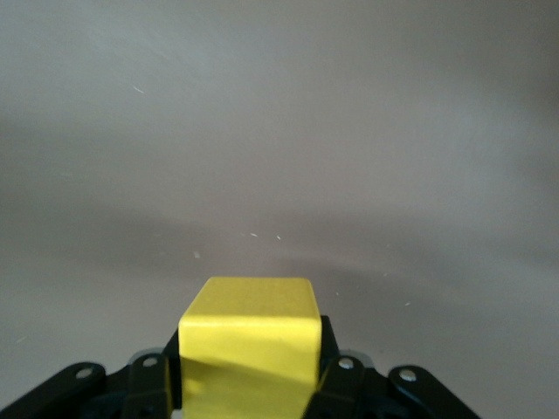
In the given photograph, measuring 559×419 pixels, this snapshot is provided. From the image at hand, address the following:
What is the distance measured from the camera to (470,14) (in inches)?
9.87

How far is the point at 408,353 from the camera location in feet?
1.022

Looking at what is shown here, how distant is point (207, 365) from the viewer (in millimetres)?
117

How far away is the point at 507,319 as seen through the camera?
30.2 centimetres

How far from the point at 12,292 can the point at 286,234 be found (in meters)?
0.256

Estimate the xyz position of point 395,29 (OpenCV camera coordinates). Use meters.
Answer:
(0.086, -0.138, 0.254)

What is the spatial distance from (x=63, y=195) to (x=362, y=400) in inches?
11.40

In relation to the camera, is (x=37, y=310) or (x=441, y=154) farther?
(x=37, y=310)

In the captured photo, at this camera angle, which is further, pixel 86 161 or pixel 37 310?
pixel 37 310

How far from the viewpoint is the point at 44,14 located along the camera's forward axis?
0.257 metres

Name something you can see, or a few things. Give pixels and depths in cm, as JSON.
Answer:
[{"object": "yellow block", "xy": [249, 340], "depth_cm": 11.5}, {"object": "worktop", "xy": [279, 131], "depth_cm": 27.1}]

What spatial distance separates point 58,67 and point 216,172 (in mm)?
148

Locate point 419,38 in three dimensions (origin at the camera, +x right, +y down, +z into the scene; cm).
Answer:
(10.5, -13.1, 25.5)

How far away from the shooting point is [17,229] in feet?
0.963

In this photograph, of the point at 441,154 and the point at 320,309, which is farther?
the point at 320,309

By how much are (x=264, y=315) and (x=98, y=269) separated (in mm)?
241

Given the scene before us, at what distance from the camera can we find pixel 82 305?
0.308 meters

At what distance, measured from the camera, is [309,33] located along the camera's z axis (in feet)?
0.839
